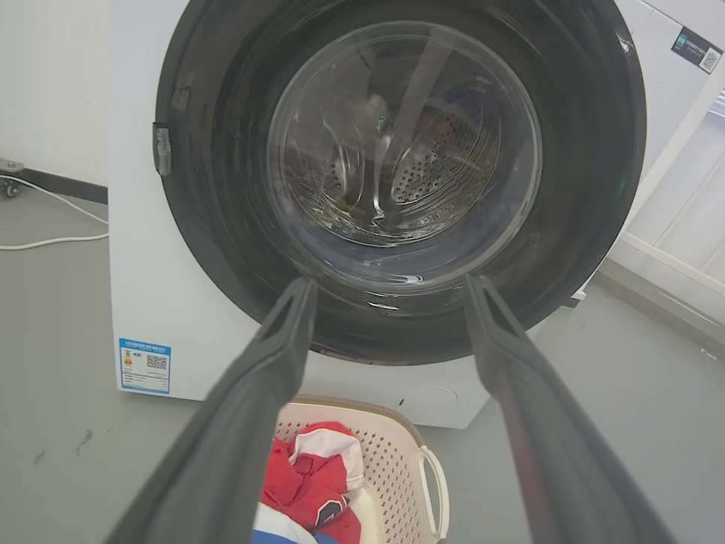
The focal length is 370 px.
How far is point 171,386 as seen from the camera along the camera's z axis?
0.61 m

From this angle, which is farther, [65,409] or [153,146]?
[65,409]

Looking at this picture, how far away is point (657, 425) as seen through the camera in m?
0.91

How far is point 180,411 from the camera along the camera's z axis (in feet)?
2.08

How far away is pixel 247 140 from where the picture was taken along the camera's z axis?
0.39m

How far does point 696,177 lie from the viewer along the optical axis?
4.411 feet

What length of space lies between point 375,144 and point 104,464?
1.878 ft

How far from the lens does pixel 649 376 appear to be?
109.6cm

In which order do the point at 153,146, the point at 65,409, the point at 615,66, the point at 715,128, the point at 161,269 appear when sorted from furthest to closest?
the point at 715,128, the point at 65,409, the point at 161,269, the point at 153,146, the point at 615,66

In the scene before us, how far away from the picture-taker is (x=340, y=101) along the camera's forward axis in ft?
1.30

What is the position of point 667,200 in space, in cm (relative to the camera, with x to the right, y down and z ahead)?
(135.2, -31.7, 146.4)

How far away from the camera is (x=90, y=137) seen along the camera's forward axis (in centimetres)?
94.5

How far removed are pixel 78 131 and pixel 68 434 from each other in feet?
2.40

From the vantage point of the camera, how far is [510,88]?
0.35 metres

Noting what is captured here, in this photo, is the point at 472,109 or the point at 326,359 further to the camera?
the point at 326,359

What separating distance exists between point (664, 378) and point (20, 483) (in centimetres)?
156.8

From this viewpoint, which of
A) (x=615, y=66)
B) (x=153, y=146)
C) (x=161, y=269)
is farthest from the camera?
(x=161, y=269)

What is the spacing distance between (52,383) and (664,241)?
6.846ft

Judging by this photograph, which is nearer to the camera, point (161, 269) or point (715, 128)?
point (161, 269)

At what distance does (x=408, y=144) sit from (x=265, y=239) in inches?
7.90

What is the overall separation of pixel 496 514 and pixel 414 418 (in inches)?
8.38

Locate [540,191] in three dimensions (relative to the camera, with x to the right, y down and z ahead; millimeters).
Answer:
(198, -90, 391)

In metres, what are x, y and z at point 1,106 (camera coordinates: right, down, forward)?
(-0.840, -0.387, 0.896)
